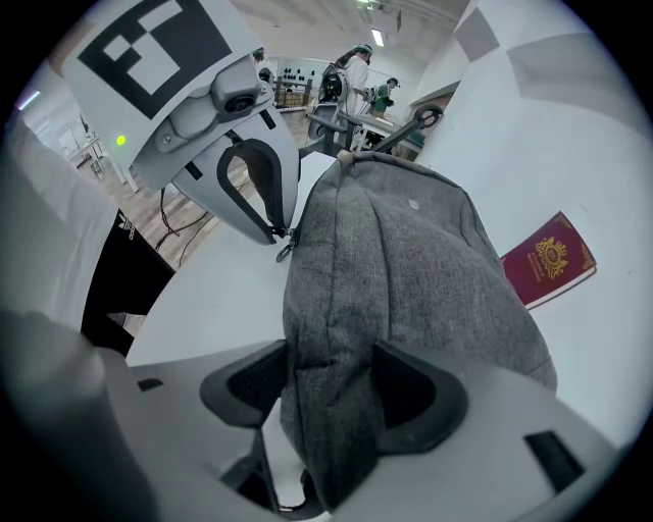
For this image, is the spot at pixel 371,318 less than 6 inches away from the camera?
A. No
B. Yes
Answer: B.
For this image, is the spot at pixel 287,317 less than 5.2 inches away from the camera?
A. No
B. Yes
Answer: B.
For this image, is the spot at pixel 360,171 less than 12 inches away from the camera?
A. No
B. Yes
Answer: B.
